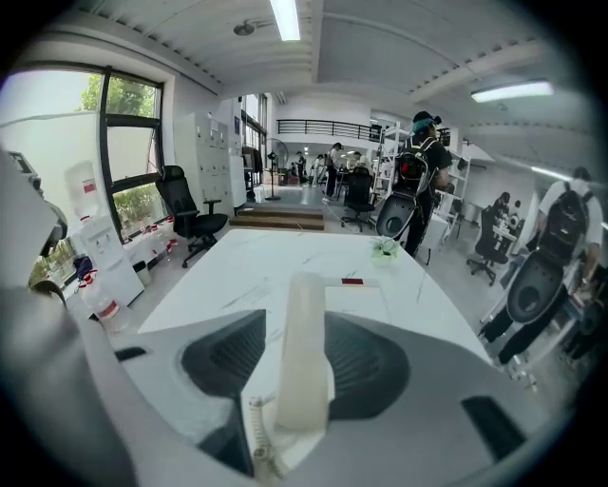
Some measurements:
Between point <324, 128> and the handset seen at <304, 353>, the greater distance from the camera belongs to point <324, 128>.
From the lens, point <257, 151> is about 3.77 metres away.
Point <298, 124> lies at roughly 4.03 metres from the camera.
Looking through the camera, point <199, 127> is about 1.36 metres away.
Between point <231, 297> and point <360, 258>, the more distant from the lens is point <360, 258>.
